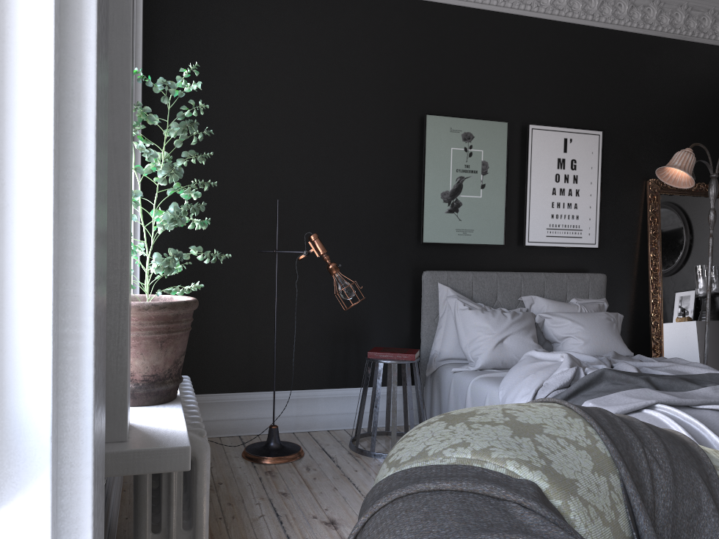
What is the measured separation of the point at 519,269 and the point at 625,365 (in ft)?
5.52

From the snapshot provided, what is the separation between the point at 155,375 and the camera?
209 cm

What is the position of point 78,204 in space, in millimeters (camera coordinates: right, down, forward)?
(-273, -63, 632)

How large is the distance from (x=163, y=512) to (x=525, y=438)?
1534 millimetres

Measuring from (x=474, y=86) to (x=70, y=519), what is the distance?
5384mm

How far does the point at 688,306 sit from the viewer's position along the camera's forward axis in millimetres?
6165

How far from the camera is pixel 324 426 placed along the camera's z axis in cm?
519

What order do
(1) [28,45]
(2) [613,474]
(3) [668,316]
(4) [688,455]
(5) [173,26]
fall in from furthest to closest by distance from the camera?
(3) [668,316], (5) [173,26], (4) [688,455], (2) [613,474], (1) [28,45]

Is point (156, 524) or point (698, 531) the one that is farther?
point (156, 524)

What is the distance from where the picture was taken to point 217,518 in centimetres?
343

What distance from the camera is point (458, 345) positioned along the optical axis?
510 cm

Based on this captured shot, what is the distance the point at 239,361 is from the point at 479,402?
1.85 meters

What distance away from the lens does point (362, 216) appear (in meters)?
5.28

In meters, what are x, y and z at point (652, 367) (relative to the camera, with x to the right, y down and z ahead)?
(1.97, 0.66, 4.37)

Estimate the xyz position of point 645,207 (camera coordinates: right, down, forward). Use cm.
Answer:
(270, -58, 614)

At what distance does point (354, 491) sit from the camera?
387 cm

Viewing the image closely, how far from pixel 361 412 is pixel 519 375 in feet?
3.91

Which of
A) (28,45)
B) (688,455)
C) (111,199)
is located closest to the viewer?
(28,45)

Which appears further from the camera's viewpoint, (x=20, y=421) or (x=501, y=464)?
(x=501, y=464)

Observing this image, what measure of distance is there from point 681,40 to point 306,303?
4.38 metres

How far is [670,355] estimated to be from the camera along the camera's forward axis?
607cm

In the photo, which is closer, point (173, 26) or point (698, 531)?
point (698, 531)

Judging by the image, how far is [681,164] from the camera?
532cm
